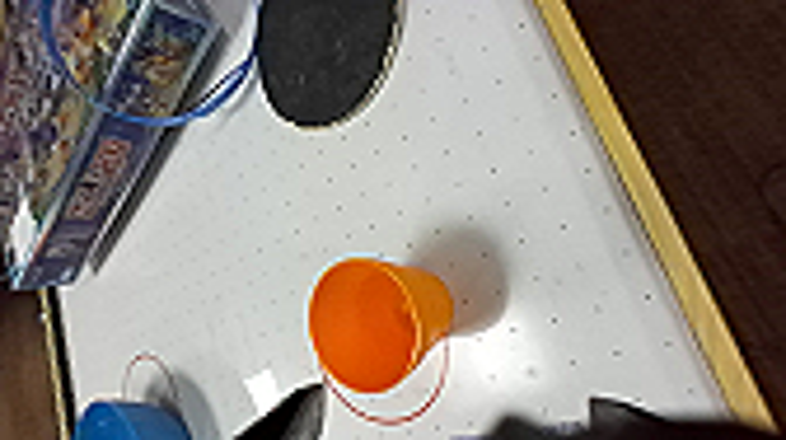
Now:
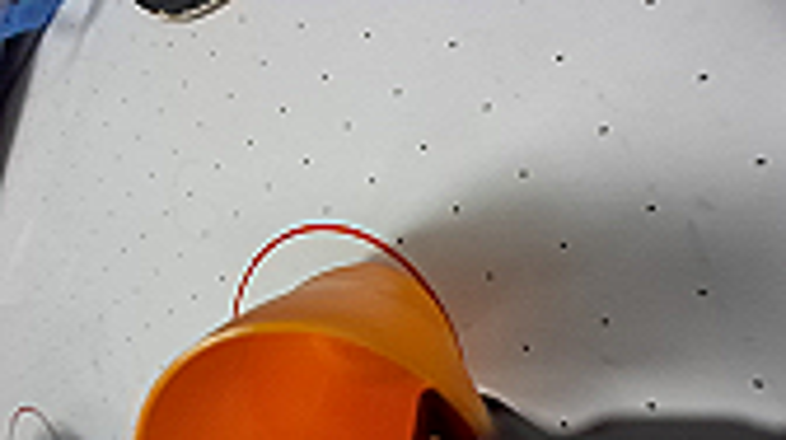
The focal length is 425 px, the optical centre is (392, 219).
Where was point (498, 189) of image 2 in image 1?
[472, 259]
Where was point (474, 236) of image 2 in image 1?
[459, 280]
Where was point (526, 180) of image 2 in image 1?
[486, 257]
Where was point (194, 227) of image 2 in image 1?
[296, 250]
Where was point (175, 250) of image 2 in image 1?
[281, 263]
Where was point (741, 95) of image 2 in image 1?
[575, 237]
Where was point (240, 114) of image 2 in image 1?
[336, 191]
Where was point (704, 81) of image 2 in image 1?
[562, 228]
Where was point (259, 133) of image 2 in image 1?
[346, 203]
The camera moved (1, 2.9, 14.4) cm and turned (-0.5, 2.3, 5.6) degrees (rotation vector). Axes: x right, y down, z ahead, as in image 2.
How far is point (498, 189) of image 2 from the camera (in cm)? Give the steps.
In image 1: (472, 259)
Lens distortion: small
With the camera's turn undone = (472, 259) rotated by (0.5, -2.3, -5.6) degrees = (458, 248)
Shift in y = 248 - 189 = 59 px
Pixels from centre = 248 - 219 = 29 px
Depth = (focal length * move down - pixels from centre * move ahead) / shift = (425 * 2.9 - 29 * 14.4) / 59 = (1232.5 - 417.6) / 59 = 814.9 / 59 = 13.8 cm
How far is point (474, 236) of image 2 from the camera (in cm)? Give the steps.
In image 1: (459, 280)
Lens distortion: small
With the camera's turn undone = (459, 280) rotated by (0.5, -2.3, -5.6) degrees = (447, 270)
Shift in y = 270 - 236 = 34 px
Pixels from centre = 270 - 219 = 51 px
Depth = (focal length * move down - pixels from centre * move ahead) / shift = (425 * 2.9 - 51 * 14.4) / 34 = (1232.5 - 734.4) / 34 = 498.1 / 34 = 14.7 cm
